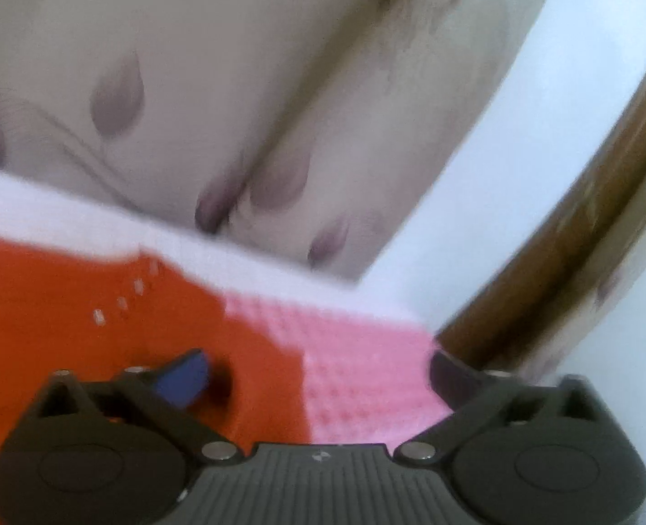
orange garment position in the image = (75, 332)
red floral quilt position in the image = Not in the image.
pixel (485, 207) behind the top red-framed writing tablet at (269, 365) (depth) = No top red-framed writing tablet visible.
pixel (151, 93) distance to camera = 10 in.
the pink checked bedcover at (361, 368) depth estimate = 13 in.
